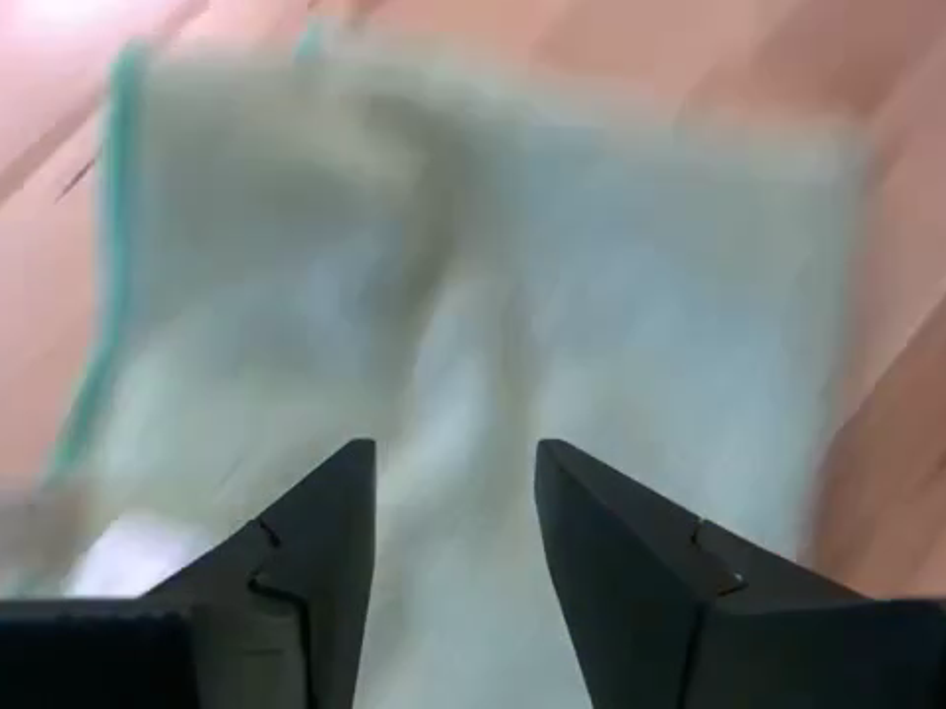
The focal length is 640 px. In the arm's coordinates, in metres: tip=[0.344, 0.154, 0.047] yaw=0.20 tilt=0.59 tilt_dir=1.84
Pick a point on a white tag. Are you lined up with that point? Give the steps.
White tag: at (146, 548)
Where the gripper would land: (458, 487)
Offset right in the picture ~ -0.082 m
Offset up in the picture ~ -0.015 m
Picture right, in the arm's axes = (cos(yaw), sin(yaw)) = (cos(0.20), sin(0.20)) = (0.980, 0.199)
Picture up, in the arm's axes = (-sin(yaw), cos(yaw)) = (-0.199, 0.980)
Move = offset right * picture right + offset up * picture up = -0.082 * (0.980, 0.199) + (-0.015) * (-0.199, 0.980) = (-0.077, -0.031) m
New position = tip + move = (0.344, 0.154) + (-0.077, -0.031) = (0.267, 0.123) m
Distance to move = sqrt((-0.077)**2 + (-0.031)**2) = 0.083 m
Lined up (within 0.02 m)? 0.083 >= 0.02, so no
